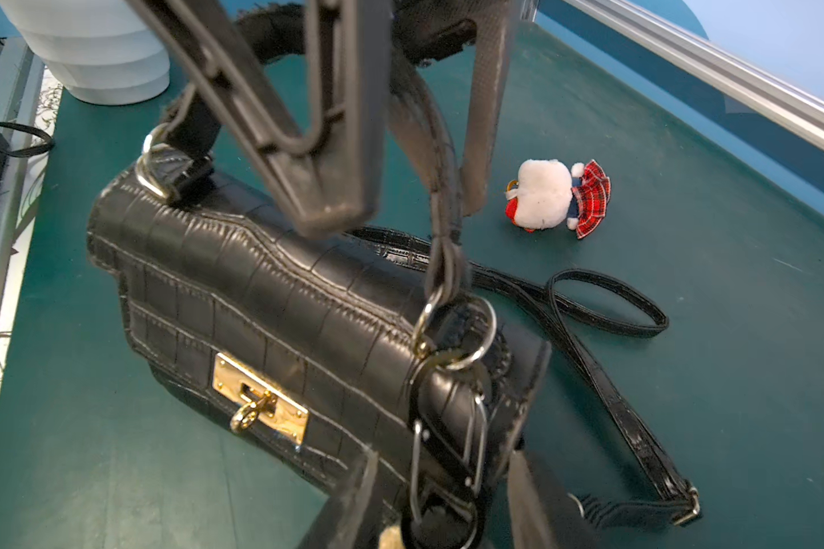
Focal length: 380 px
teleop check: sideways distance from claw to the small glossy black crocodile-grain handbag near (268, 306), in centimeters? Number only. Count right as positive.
-6.3

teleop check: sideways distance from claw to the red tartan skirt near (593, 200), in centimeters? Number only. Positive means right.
13.7

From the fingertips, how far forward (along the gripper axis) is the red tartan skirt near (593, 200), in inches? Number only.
10.5

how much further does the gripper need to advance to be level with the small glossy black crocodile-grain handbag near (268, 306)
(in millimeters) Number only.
58

